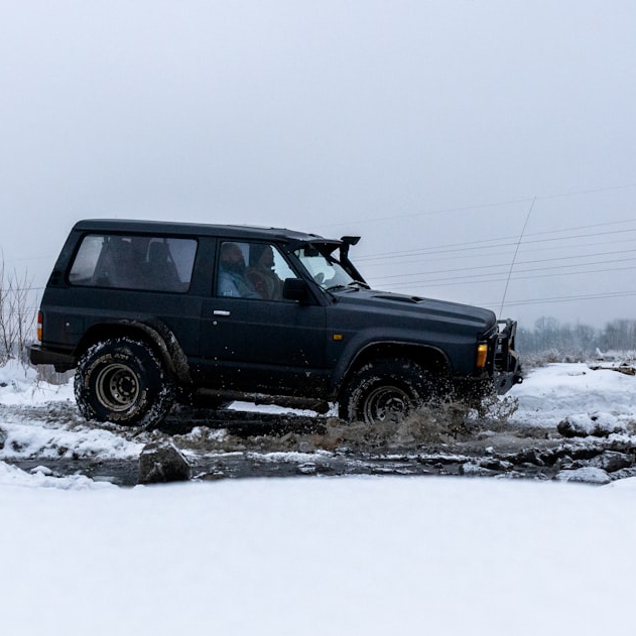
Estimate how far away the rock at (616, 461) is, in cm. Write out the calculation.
Edges: (599, 458), (634, 461)
Physical size ≈ 28.9 cm
Size in the image = √((634 - 599)² + (461 - 458)²) = 35 px
Focal length ≈ 830 px
Distance from the camera = focal length × physical size / size in the image = 830 × 28.9 / 35 = 685.3 cm
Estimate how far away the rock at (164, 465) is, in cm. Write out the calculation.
Edges: (138, 468), (191, 468)
Physical size ≈ 37.3 cm
Size in the image = 191 - 138 = 53 px
Distance from the camera = focal length × physical size / size in the image = 830 × 37.3 / 53 = 584.1 cm
